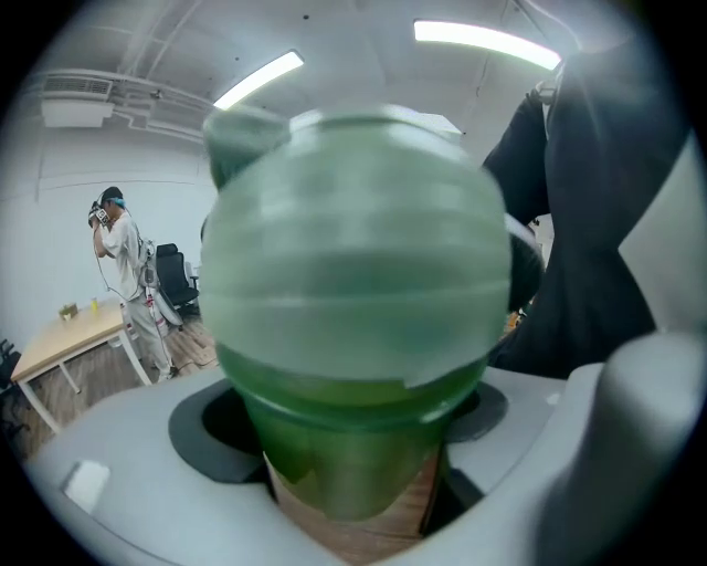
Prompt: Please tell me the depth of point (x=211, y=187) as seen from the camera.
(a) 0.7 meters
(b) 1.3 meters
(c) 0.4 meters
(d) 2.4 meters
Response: d

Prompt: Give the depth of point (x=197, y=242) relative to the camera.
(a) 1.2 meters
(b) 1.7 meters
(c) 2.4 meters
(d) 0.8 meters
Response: c

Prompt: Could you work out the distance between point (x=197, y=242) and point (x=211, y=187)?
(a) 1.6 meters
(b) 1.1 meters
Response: b

